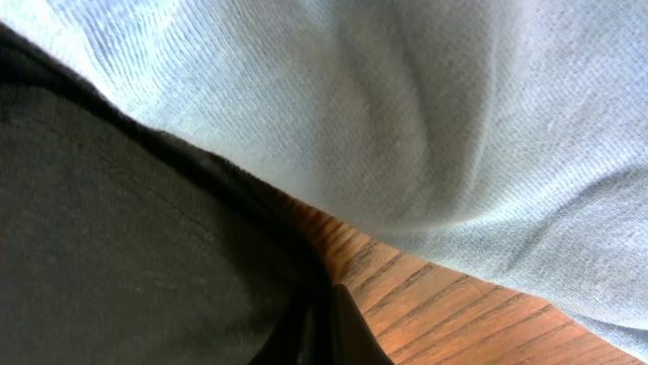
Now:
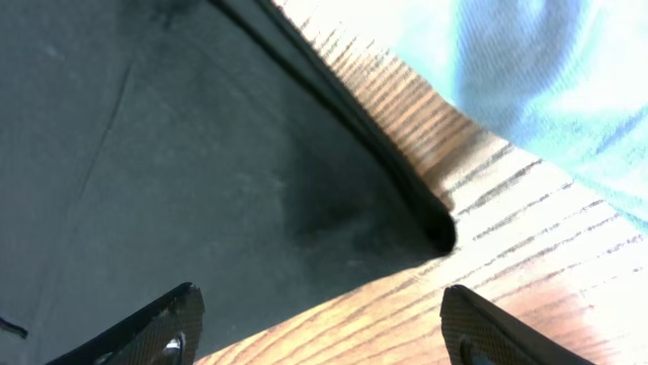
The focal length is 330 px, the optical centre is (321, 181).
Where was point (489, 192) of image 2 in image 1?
[415, 274]
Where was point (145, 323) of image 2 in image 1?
on the gripper
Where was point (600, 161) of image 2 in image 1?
[514, 273]
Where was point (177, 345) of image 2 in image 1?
on the gripper
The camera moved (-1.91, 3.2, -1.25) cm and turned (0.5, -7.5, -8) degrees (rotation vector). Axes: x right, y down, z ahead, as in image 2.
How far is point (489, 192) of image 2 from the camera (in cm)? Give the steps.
Match in image 1: (415, 274)
Lens distortion: small
Corrected for the turn = (415, 274) rotated by (-0.5, 7.5, 8) degrees = (449, 297)
Disparity in y = 297 - 192 = 105 px
Pixels from centre = 297 - 181 = 116 px
Depth = (focal length · move down - pixels from centre · move ahead) / disparity = (330 · 3.2 - 116 · (-1.25)) / 105 = (1056 - (-145)) / 105 = 1201 / 105 = 11.4 cm
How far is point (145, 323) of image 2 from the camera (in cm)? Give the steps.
Match in image 1: it moves with the camera, so can't triangulate
Depth ≈ 6.7 cm
